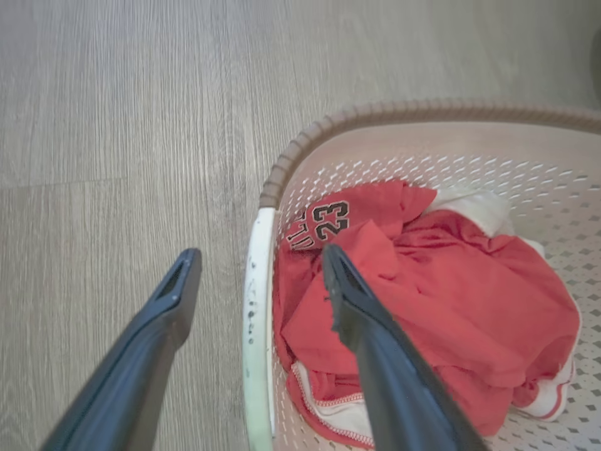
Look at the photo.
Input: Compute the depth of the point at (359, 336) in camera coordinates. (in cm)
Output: 8.0 cm, roughly.
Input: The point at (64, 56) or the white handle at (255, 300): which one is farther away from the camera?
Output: The point at (64, 56), by depth.
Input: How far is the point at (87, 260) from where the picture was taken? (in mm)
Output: It's about 275 mm away.
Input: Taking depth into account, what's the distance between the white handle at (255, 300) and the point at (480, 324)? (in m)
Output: I get 0.201 m.
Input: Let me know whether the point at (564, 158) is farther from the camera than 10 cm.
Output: Yes.
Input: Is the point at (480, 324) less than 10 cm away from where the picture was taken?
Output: No.
